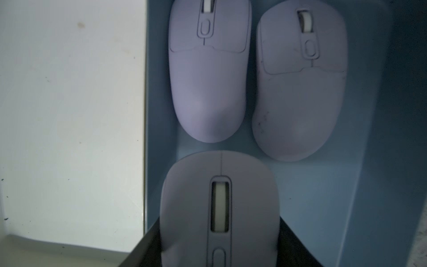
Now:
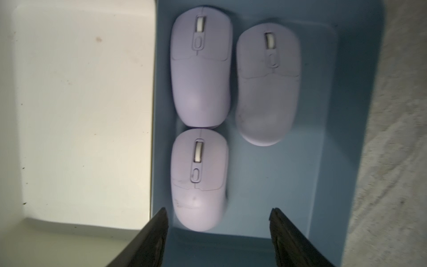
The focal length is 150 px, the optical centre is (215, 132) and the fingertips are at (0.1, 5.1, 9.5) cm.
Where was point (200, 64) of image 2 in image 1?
[208, 57]
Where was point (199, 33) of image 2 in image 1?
[207, 15]
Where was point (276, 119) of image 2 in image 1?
[311, 129]
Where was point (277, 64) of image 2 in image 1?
[317, 54]
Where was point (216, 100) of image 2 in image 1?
[229, 105]
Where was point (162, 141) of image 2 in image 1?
[158, 156]
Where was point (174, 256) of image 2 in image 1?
out of view
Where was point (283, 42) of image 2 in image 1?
[324, 23]
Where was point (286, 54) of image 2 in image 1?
[328, 40]
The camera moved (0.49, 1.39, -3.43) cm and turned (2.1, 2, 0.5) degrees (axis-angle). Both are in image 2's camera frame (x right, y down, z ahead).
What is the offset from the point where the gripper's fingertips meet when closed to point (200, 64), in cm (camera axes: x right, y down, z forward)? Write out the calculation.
In image 1: (208, 57)
Lens distortion: small
With the camera's turn undone = (208, 57) rotated by (-2.1, -2, -0.5) degrees = (202, 64)
Shift in x = 202 - 200 = 2 px, too small to triangulate
Depth by eye ≈ 13.6 cm
Right of the camera ≈ -1.3 cm
Down from the camera ≈ -5.8 cm
From the fingertips = (right, down, depth) - fingertips = (-1.3, -5.8, 13.6) - (0.1, 5.1, 9.5) = (-1.4, -10.9, 4.1) cm
Between the fingers? no
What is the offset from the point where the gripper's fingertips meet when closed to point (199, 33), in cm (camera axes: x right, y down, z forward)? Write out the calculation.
In image 1: (207, 15)
Lens distortion: small, but non-square pixels can throw off triangulation
Depth by eye ≈ 13.6 cm
Right of the camera ≈ -1.5 cm
Down from the camera ≈ -8.3 cm
From the fingertips = (right, down, depth) - fingertips = (-1.5, -8.3, 13.6) - (0.1, 5.1, 9.5) = (-1.6, -13.4, 4.1) cm
Between the fingers? no
